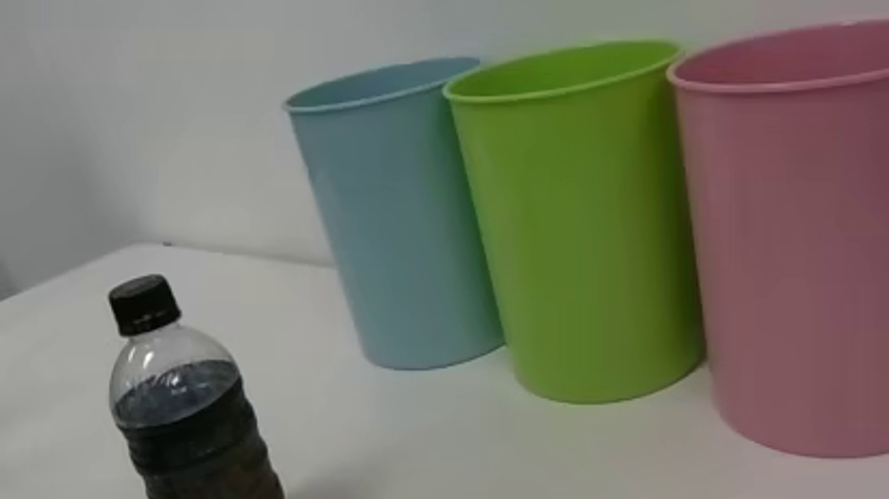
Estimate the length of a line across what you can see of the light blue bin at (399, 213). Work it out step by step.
Physical size ≈ 26.2 cm
Edge pixels: (380, 69), (427, 369)
Size in pixels = √((427 − 380)² + (369 − 69)²) = 304 px
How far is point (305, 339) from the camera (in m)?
0.79
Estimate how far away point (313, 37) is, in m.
0.82
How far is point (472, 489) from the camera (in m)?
0.53
